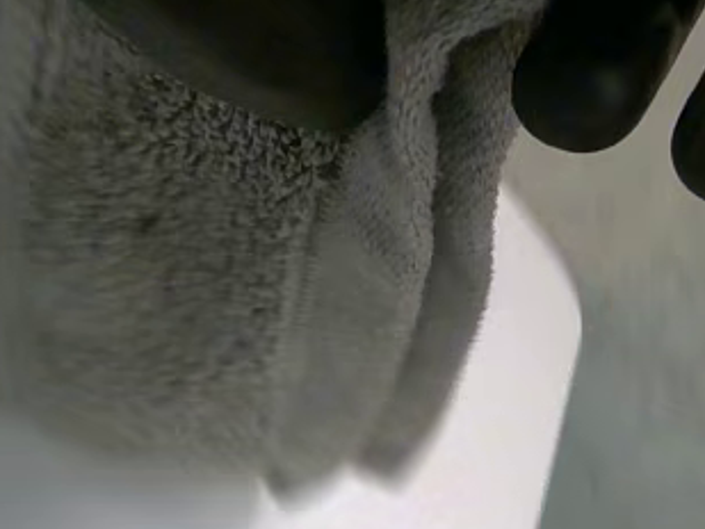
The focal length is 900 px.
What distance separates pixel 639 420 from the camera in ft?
2.23

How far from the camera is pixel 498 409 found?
0.47 metres

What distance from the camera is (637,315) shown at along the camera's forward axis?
25.29 inches

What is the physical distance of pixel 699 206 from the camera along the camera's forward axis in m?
0.59

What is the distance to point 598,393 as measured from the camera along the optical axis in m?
0.68

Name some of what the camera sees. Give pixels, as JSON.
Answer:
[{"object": "towel", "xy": [174, 265]}]

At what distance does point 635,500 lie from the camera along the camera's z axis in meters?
0.71
